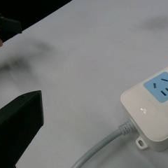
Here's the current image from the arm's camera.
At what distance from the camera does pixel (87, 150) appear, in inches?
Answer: Roughly 7.2 in.
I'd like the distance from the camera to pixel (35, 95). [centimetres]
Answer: That's 9.0 cm.
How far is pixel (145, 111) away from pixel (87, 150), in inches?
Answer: Straight line: 3.3 in.
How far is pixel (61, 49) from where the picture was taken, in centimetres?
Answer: It's roughly 36.8 cm from the lens.
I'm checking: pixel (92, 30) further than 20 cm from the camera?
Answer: Yes.
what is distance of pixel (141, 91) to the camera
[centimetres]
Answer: It's 17.2 cm away.
